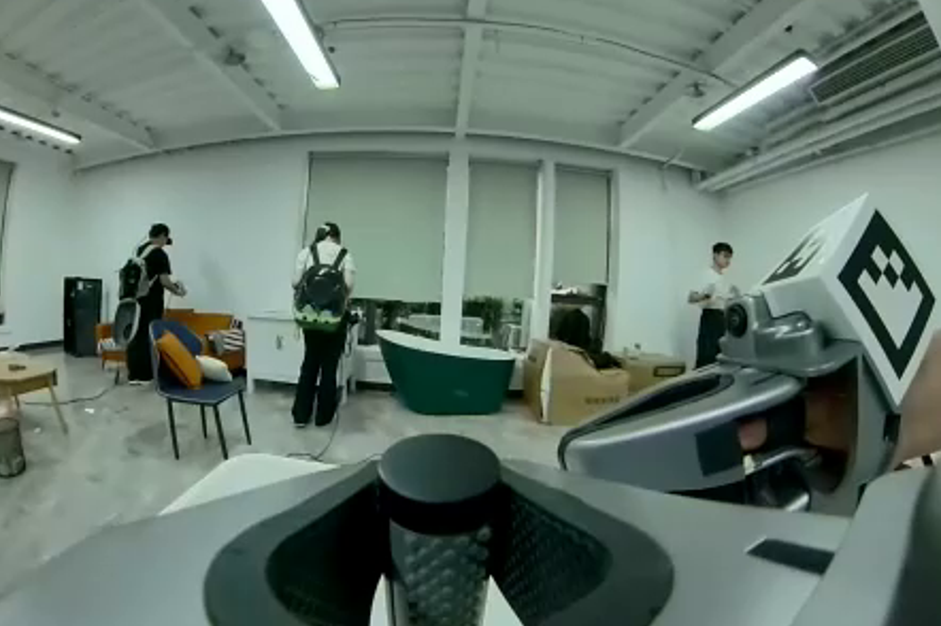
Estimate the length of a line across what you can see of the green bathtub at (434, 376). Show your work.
Actual size ≈ 106.5 cm
Edge pixels: (386, 368), (507, 390)
Apparent size = √((507 - 386)² + (390 - 368)²) = 123 px
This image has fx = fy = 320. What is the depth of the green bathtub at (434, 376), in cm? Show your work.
Depth = focal length × actual size / apparent size = 320 × 106.5 / 123 = 277.1 cm
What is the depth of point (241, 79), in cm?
211.1
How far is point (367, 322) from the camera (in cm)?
342.1
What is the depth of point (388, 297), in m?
3.374
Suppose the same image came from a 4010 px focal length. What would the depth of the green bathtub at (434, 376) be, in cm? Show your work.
Depth = focal length × actual size / apparent size = 4010 × 106.5 / 123 = 3472.1 cm
